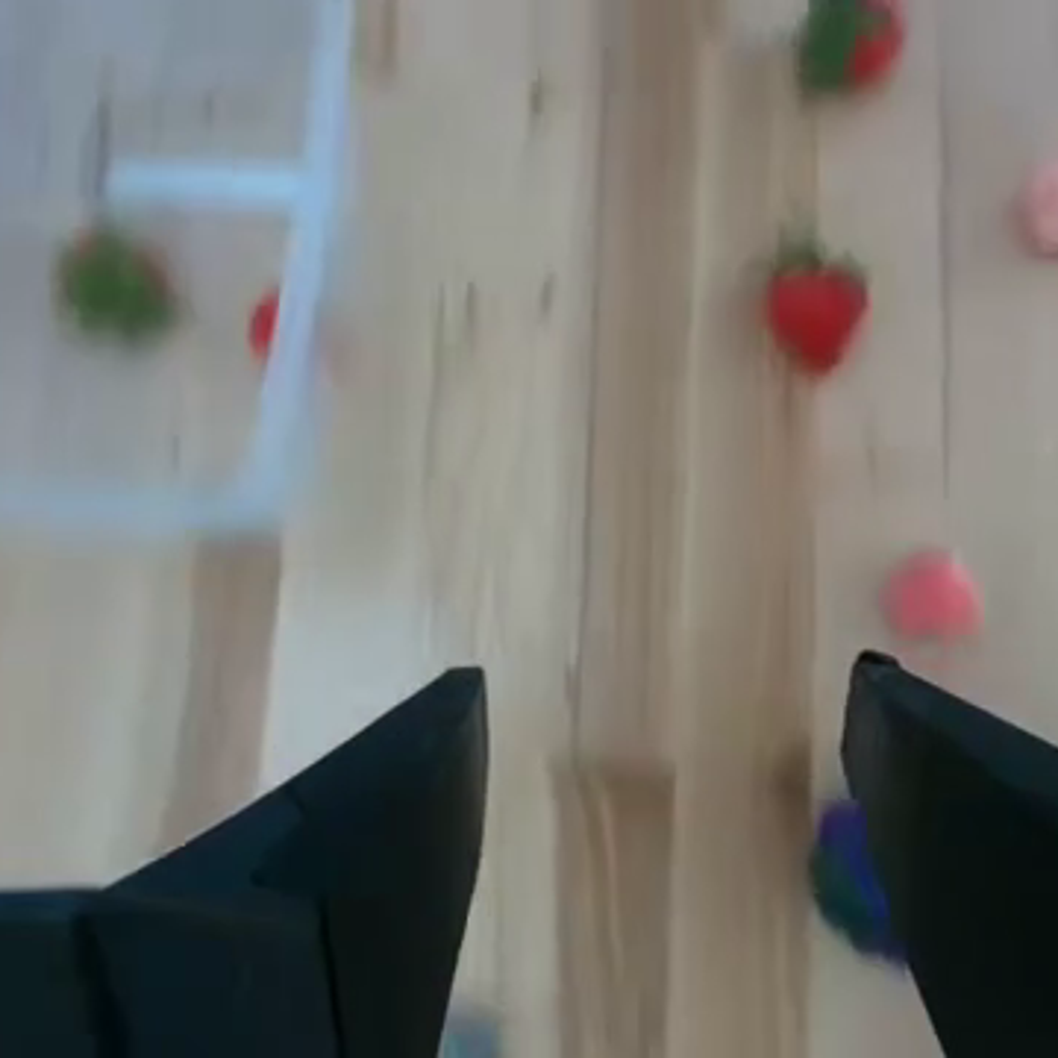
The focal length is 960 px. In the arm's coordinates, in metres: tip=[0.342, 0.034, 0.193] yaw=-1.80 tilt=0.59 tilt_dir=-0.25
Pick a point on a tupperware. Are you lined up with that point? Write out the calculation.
Tupperware: pixel (63, 295)
Spot straight below the gripper: (595, 748)
Gap right in the picture ≈ -0.179 m
Gap up in the picture ≈ 0.148 m
Picture right, in the arm's axes = (cos(yaw), sin(yaw)) = (cos(-1.80), sin(-1.80)) = (-0.227, -0.974)
Picture up, in the arm's axes = (-sin(yaw), cos(yaw)) = (0.974, -0.227)
Move = gap right × picture right + gap up × picture up = -0.179 × (-0.227, -0.974) + 0.148 × (0.974, -0.227) = (0.185, 0.141) m
New position = tip + move = (0.342, 0.034) + (0.185, 0.141) = (0.527, 0.175) m
Length of the move = √(0.185² + 0.141²) = 0.233 m
Lined up (within 0.02 m)? 0.233 ≥ 0.02, so no
